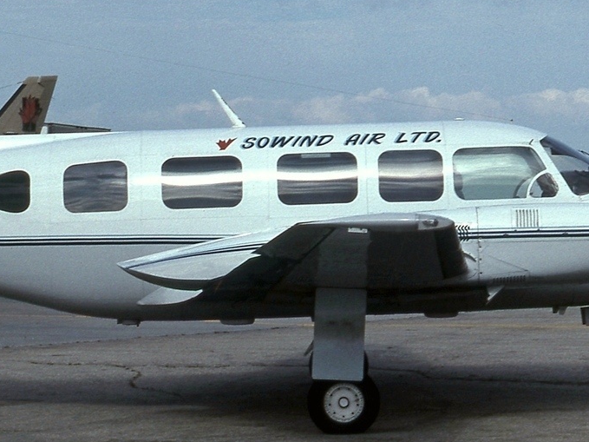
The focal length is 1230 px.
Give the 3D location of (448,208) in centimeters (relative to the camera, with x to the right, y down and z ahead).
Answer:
(141, -11, 1134)

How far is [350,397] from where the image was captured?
1090 centimetres

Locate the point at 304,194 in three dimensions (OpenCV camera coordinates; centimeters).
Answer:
(9, -25, 1173)

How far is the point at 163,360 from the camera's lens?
655 inches

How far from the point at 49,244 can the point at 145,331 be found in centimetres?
928

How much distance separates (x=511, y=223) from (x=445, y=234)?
1146mm

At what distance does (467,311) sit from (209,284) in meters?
2.55

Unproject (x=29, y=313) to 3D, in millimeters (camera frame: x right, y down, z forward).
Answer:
(-5416, 1895, 24906)

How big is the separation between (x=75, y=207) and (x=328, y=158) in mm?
2537

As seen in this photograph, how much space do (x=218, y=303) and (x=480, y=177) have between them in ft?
8.98

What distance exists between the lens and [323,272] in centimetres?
1060

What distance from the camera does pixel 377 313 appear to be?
11827 millimetres

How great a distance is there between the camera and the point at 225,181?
11.9 meters

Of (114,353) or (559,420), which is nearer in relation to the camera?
(559,420)

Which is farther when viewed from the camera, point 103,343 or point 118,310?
point 103,343

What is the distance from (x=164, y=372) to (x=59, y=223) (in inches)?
154

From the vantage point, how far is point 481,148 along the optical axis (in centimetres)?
1168

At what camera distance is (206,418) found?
466 inches

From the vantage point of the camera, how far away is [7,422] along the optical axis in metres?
11.7

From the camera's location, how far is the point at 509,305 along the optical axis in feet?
38.9
